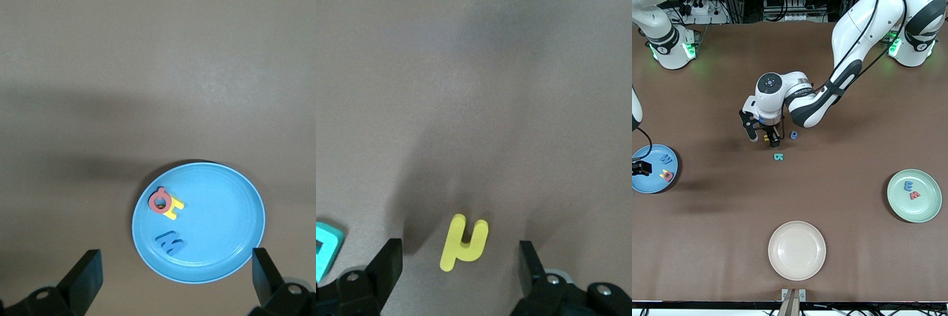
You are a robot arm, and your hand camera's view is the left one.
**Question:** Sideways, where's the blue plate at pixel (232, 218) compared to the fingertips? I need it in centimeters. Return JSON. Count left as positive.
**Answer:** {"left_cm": -7.2}

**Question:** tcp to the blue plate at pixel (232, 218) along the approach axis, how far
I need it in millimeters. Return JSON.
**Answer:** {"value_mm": 229}

